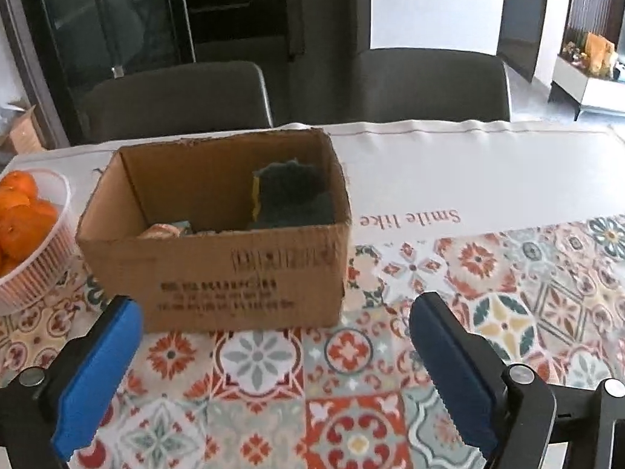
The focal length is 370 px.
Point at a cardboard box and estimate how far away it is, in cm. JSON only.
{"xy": [233, 279], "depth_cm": 31.0}
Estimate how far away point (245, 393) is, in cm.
32.6
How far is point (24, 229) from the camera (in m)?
0.373
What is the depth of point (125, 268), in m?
0.300
